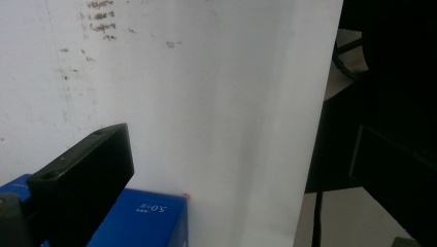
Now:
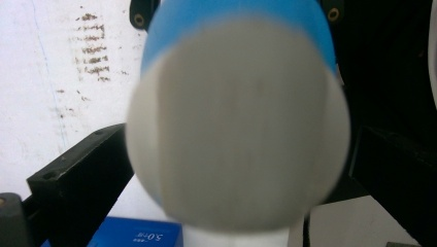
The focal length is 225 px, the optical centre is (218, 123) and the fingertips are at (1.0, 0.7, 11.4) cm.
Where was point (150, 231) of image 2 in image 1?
[154, 202]
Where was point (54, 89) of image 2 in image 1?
[58, 47]
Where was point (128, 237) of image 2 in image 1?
[131, 207]
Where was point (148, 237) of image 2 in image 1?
[152, 208]
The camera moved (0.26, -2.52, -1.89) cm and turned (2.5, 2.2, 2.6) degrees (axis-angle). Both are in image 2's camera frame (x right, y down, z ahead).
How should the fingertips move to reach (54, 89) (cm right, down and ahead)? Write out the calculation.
Same point in image 1: (58, 47)
Lens distortion: small
With the camera's turn undone = (58, 47) rotated by (-2.5, -2.2, -2.6) degrees = (44, 63)
Disparity in y = 63 - 89 = -26 px
Pixels from centre = 63 - 123 = -60 px
Depth = (focal length * move down - pixels from centre * move ahead) / disparity = (225 * (-2.52) - (-60) * (-1.89)) / (-26) = (-567 - 113.4) / (-26) = -680.4 / (-26) = 26.2 cm
Right of the camera: about -19.4 cm
Down from the camera: about -4.1 cm
From the fingertips = (right, down, depth) - fingertips = (-19.4, -4.1, 26.2) - (1.0, 0.7, 11.4) = (-20.4, -4.8, 14.8) cm
Is that point where the fingertips would close? no
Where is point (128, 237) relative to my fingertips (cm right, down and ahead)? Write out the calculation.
Same point in image 1: (131, 207)
Lens distortion: small
With the camera's turn undone = (131, 207) rotated by (-2.5, -2.2, -2.6) degrees = (124, 224)
Disparity in y = 224 - 237 = -13 px
Pixels from centre = 224 - 123 = 101 px
Depth = (focal length * move down - pixels from centre * move ahead) / disparity = (225 * (-2.52) - 101 * (-1.89)) / (-13) = (-567 - (-190.89)) / (-13) = -376.11 / (-13) = 28.9 cm
Right of the camera: about -11.8 cm
Down from the camera: about 14.8 cm
From the fingertips = (right, down, depth) - fingertips = (-11.8, 14.8, 28.9) - (1.0, 0.7, 11.4) = (-12.8, 14.1, 17.5) cm
Is that point where the fingertips would close? no
